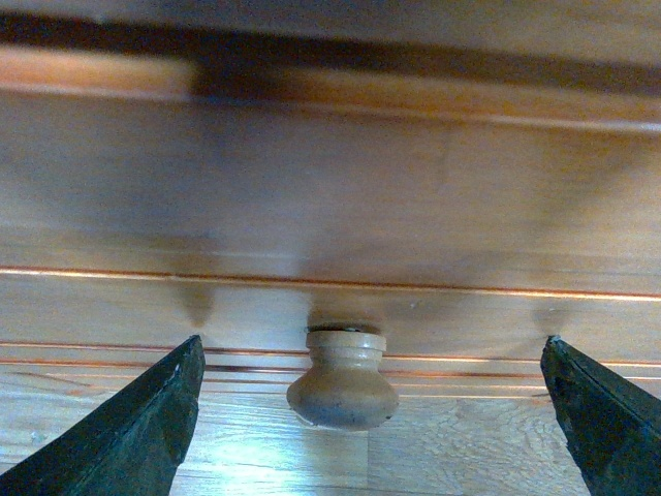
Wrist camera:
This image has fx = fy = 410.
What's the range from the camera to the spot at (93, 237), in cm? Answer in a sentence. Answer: The range from the camera to the spot at (93, 237) is 6.2 centimetres.
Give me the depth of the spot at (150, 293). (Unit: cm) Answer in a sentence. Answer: In camera coordinates, the spot at (150, 293) has a depth of 8.2 centimetres.
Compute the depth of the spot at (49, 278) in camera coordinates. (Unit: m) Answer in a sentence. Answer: From the viewpoint of this photo, the spot at (49, 278) is 0.074 metres away.
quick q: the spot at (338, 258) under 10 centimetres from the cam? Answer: Yep
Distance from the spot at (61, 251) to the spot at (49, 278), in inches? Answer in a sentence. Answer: Going straight from the spot at (49, 278) to the spot at (61, 251) covers 0.5 inches.
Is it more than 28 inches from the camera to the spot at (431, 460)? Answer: Nope
